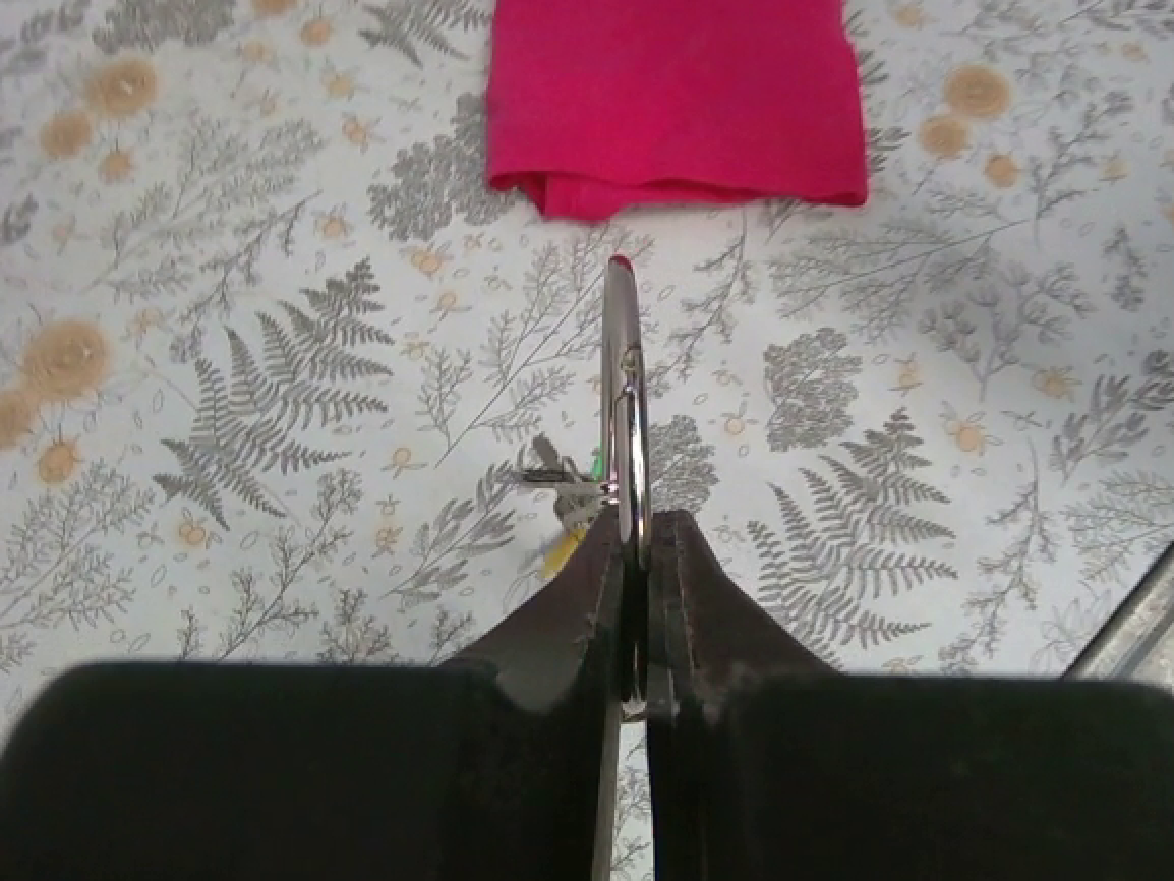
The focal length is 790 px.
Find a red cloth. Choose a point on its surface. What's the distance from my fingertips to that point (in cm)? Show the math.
Where the fingertips would meet: pixel (636, 525), depth: about 14.9 cm
Red cloth: pixel (676, 60), depth: about 44.6 cm
Ahead = object depth - fingertip depth = 44.6 - 14.9 = 29.7 cm
Right of the fingertips: about 1.5 cm
Down from the fingertips: about -22.6 cm
Total distance = sqrt(ahead^2 + right^2 + down^2) = sqrt(29.7^2 + 1.5^2 + (-22.6)^2) = 37.4 cm
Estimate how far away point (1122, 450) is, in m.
0.41
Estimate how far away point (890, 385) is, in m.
0.42
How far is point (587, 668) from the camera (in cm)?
7.4
